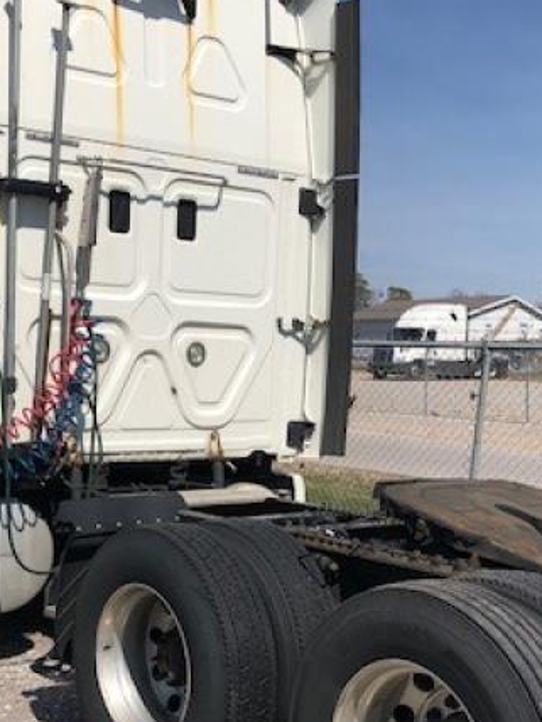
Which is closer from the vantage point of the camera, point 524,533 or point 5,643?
point 524,533

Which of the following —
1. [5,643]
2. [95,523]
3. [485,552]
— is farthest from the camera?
[5,643]

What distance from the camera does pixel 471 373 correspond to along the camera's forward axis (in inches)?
1541

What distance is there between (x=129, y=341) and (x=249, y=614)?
90.1 inches

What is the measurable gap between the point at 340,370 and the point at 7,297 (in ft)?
7.00

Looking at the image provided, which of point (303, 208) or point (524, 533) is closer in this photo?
point (524, 533)

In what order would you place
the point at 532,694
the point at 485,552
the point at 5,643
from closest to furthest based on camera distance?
the point at 532,694 < the point at 485,552 < the point at 5,643

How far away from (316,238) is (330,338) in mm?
569

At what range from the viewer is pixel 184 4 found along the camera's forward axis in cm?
635

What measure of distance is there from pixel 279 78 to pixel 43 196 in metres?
1.66

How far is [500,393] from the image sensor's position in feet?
93.4

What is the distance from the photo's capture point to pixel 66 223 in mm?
5889

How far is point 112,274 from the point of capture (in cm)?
609

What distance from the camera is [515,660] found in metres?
3.24

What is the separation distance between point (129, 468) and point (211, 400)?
589mm

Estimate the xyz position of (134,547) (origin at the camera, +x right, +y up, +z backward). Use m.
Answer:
(-0.53, -0.72, -4.60)

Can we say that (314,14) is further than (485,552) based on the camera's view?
Yes

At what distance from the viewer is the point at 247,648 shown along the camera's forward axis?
4.17 metres

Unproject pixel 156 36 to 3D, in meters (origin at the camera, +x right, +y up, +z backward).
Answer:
(-0.59, 1.65, -6.25)

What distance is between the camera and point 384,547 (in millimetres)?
4573

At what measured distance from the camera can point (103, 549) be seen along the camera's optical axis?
4.80 m

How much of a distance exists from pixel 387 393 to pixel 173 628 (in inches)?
954

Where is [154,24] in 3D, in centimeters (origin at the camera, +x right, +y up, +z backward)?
(-60, 171, -625)
